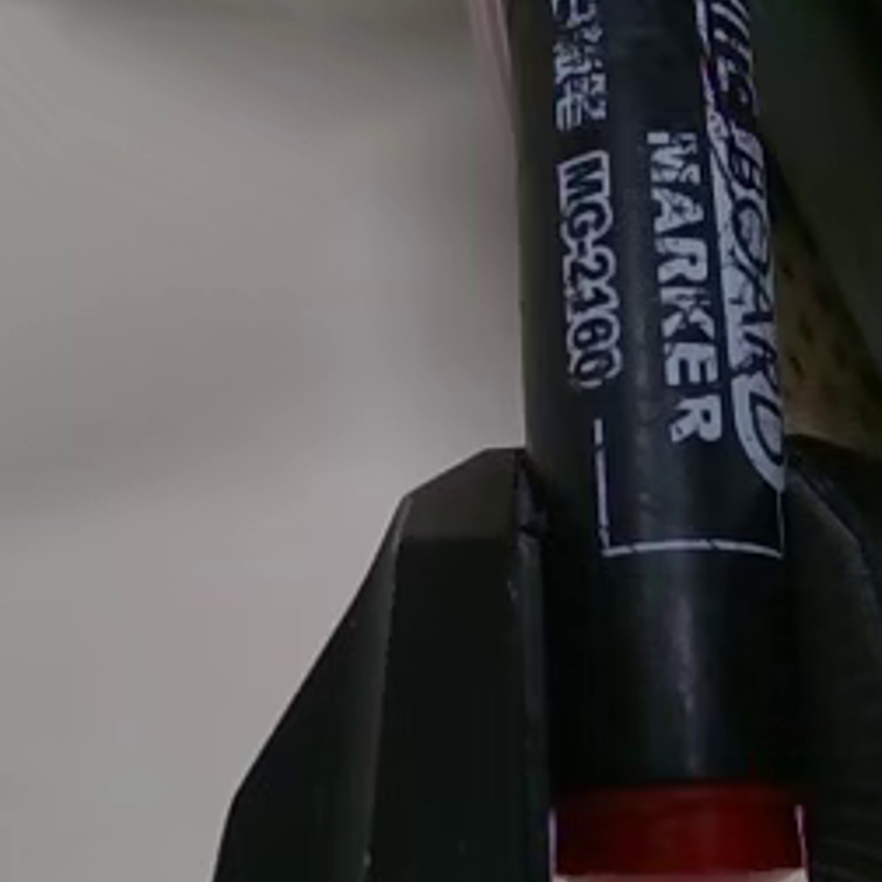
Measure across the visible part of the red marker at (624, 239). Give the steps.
Actual size ~ 1.8 cm
Endpoints: (524, 246), (769, 230)
Size in the image = sqrt((769 - 524)**2 + (246 - 230)**2) = 246 px
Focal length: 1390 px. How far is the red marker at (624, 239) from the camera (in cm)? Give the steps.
Distance from the camera = focal length * actual size / size in the image = 1390 * 1.8 / 246 = 10.2 cm
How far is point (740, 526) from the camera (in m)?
0.088
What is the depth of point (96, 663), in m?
0.141
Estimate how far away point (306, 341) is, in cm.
16.4
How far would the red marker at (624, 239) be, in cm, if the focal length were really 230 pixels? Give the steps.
Distance from the camera = focal length * actual size / size in the image = 230 * 1.8 / 246 = 1.7 cm
